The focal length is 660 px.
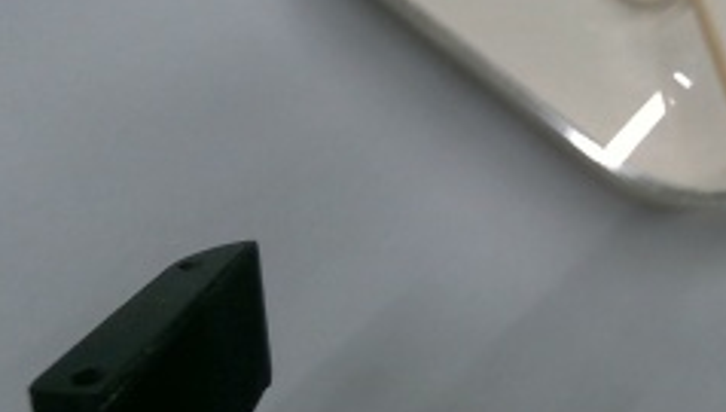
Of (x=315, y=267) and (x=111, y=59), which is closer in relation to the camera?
(x=315, y=267)

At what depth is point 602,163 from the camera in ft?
0.42

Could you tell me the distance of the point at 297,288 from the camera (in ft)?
0.45

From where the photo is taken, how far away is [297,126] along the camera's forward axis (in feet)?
0.51

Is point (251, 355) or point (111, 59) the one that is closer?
point (251, 355)

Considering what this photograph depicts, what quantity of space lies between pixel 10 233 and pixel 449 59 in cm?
10.2

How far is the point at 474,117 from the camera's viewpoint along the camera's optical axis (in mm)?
151

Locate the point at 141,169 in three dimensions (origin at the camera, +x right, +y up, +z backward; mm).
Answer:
(-47, 8, -154)

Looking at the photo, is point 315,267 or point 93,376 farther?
point 315,267

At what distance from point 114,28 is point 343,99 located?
0.197ft

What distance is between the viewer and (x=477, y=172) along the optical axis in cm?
14.5

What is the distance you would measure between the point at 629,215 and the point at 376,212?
54mm

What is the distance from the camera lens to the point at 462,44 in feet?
0.47

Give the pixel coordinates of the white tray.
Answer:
(678, 169)

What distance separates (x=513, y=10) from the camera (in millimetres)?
162

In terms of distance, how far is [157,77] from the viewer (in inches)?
6.51

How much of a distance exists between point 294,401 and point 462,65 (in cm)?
7.9

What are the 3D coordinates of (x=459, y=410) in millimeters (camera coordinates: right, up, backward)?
(18, -39, -122)
